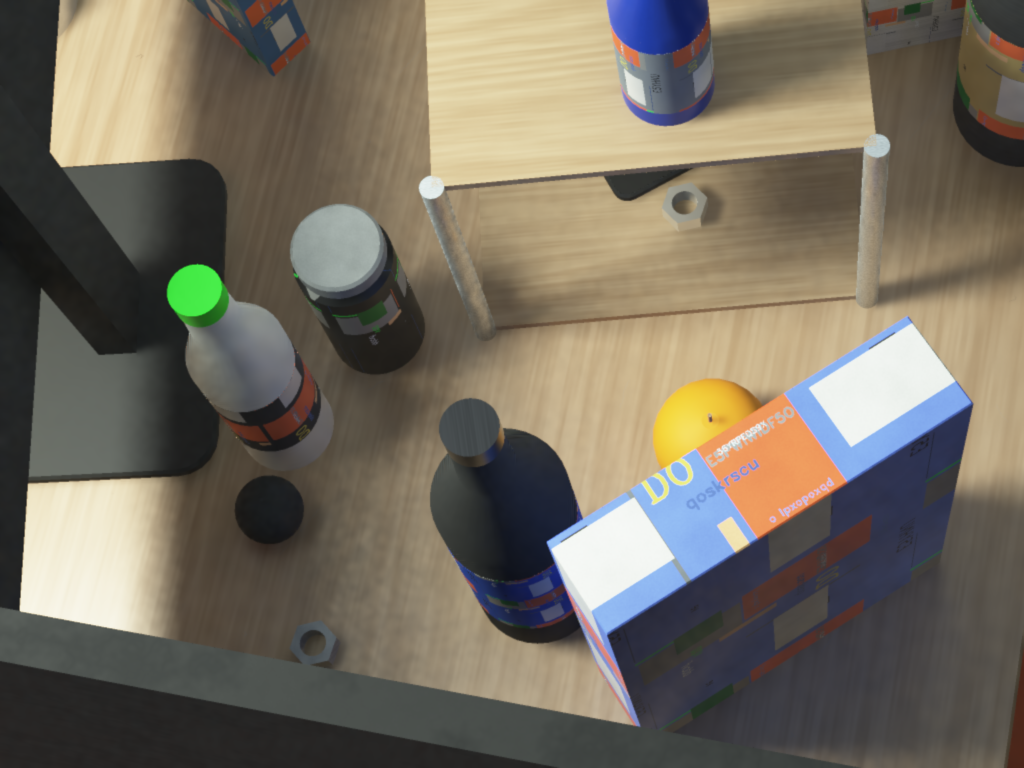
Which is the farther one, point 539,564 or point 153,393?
point 153,393

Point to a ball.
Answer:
[269,509]

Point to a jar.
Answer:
(357, 288)

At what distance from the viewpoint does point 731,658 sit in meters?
1.24

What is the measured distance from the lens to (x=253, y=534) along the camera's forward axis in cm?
136.3

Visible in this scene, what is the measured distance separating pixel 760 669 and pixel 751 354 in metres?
0.21

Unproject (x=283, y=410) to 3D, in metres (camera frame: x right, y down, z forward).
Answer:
(-0.136, 0.016, 1.319)

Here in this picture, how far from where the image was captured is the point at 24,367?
1.30 m

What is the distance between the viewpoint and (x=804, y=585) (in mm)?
1187

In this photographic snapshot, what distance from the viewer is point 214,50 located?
1516 mm

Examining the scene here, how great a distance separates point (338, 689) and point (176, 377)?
63.7 cm

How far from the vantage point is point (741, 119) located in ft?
3.96

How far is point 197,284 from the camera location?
1.20 metres

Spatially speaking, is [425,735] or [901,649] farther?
[901,649]

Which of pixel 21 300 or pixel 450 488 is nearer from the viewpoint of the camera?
pixel 450 488

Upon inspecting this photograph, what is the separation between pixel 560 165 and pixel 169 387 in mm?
348

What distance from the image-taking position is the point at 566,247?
4.685ft

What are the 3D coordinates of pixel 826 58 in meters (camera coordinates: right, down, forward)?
(0.172, -0.178, 1.213)

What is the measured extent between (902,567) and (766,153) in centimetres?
26.3
